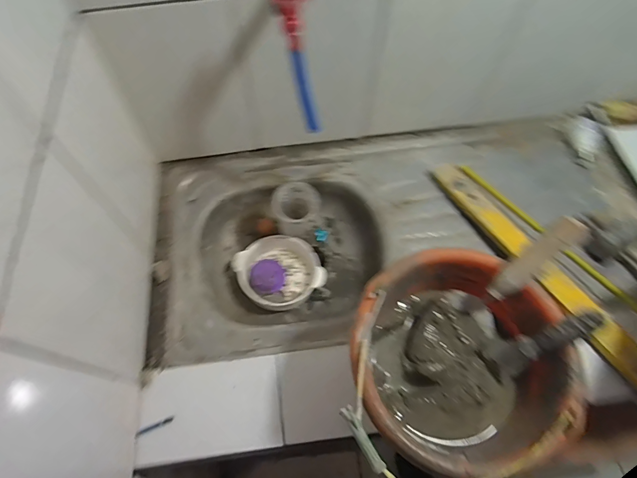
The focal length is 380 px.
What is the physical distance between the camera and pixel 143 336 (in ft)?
2.243

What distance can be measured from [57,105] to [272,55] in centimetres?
37.0

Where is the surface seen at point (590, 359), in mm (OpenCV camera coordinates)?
(464, 206, 676)

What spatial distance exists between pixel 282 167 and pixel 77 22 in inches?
18.84

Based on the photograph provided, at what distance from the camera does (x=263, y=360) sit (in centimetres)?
66.9

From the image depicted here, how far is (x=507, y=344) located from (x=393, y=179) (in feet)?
1.525

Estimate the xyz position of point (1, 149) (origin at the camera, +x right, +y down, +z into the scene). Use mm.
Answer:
(-334, -94, 381)

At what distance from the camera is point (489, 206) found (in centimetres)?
83.6

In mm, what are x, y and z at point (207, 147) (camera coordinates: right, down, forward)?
(-258, -210, 863)

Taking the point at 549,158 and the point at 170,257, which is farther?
the point at 549,158

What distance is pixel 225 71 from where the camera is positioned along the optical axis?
724 millimetres

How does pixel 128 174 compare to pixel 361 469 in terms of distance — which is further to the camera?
pixel 361 469

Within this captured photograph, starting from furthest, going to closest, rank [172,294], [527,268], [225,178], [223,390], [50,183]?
[225,178] → [172,294] → [223,390] → [527,268] → [50,183]

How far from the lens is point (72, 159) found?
1.647 feet

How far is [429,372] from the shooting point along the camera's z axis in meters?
0.555

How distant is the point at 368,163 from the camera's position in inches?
36.11

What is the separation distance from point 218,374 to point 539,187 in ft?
2.712

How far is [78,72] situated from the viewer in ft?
1.765

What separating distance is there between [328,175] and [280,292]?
29.3 centimetres

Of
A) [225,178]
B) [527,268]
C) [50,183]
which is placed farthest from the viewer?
[225,178]

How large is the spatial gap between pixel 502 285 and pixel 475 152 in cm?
52.1

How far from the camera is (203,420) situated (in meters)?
0.624

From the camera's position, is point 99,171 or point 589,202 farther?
point 589,202
